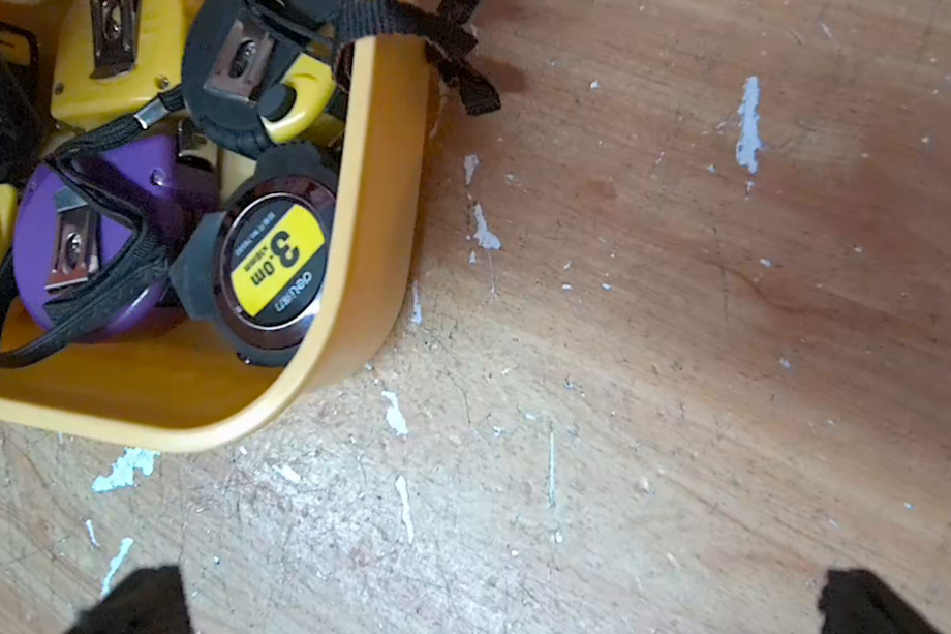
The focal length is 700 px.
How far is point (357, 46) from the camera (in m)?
0.180
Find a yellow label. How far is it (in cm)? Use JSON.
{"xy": [262, 276], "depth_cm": 20.6}
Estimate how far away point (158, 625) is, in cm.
8.8
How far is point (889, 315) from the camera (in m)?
0.195
